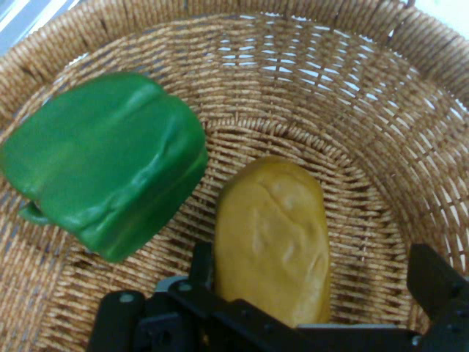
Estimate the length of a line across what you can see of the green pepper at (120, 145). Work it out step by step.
Physical size ≈ 7.3 cm
Edge pixels: (43, 224), (171, 95)
Size in the image = sqrt((171 - 43)^2 + (224 - 95)^2) = 182 px
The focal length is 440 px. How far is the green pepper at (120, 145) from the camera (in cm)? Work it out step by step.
Depth = focal length * physical size / size in the image = 440 * 7.3 / 182 = 17.6 cm
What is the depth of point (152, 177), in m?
0.17
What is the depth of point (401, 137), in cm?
19.9
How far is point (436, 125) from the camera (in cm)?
18.8
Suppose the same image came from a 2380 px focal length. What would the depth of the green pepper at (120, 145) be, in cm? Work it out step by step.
Depth = focal length * physical size / size in the image = 2380 * 7.3 / 182 = 95.5 cm
